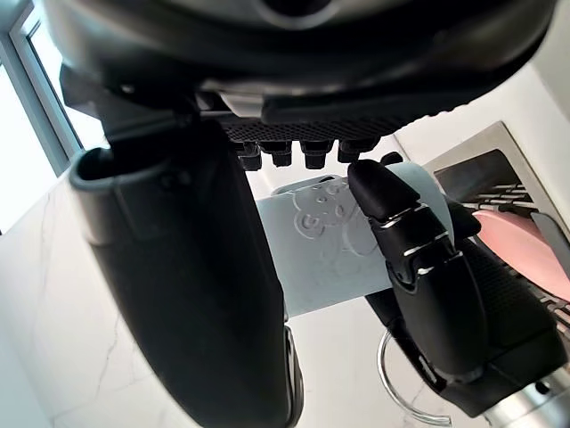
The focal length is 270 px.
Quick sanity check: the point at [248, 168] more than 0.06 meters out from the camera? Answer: yes
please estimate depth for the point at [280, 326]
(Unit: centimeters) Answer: 7.8 centimeters
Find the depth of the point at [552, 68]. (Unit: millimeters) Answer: 170 millimeters
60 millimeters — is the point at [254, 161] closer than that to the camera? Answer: no
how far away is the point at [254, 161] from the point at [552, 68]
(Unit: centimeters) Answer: 20.7 centimeters
